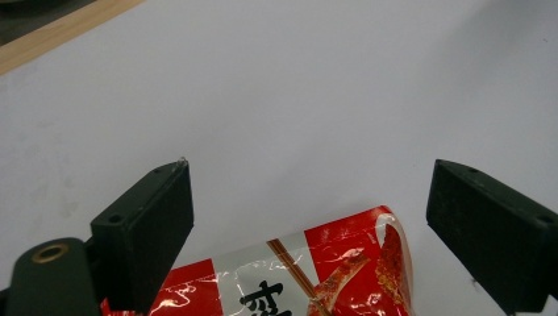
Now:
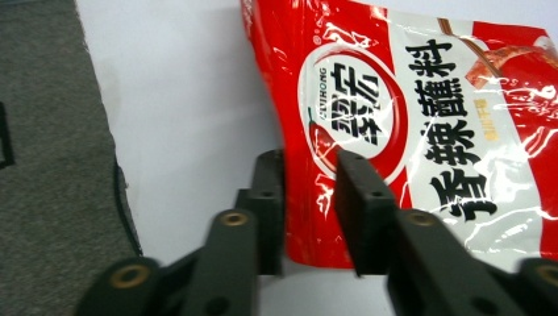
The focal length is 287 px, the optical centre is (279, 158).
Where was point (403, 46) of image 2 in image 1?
[237, 300]
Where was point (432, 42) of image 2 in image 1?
[264, 285]
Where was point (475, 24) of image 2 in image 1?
[307, 234]
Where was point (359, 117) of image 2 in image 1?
out of view
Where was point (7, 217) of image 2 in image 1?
out of view
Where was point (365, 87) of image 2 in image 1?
out of view
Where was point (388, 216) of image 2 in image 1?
on the gripper
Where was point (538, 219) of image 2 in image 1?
out of view
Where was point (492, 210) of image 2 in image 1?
out of view
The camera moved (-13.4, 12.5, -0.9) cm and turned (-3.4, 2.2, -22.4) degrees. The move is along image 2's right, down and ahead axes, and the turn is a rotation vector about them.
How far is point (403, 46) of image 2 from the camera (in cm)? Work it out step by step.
In image 1: (237, 300)
Lens distortion: small
With the camera's turn undone = (237, 300) rotated by (3.4, -2.2, 22.4) degrees = (180, 253)
Shift in x = 180 − 403 = -223 px
Pixels from centre = 180 − 279 = -99 px
Depth = (focal length × move right − pixels from centre × move ahead) ÷ shift = (287 × (-13.4) − (-99) × (-0.9)) ÷ (-223) = (-3845.8 − 89.1) ÷ (-223) = -3934.9 ÷ (-223) = 17.6 cm
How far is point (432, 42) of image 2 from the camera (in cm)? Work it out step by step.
In image 1: (264, 285)
Lens distortion: small
With the camera's turn undone = (264, 285) rotated by (3.4, -2.2, 22.4) degrees = (210, 249)
Shift in x = 210 − 432 = -222 px
Pixels from centre = 210 − 279 = -69 px
Depth = (focal length × move right − pixels from centre × move ahead) ÷ shift = (287 × (-13.4) − (-69) × (-0.9)) ÷ (-222) = (-3845.8 − 62.1) ÷ (-222) = -3907.9 ÷ (-222) = 17.6 cm
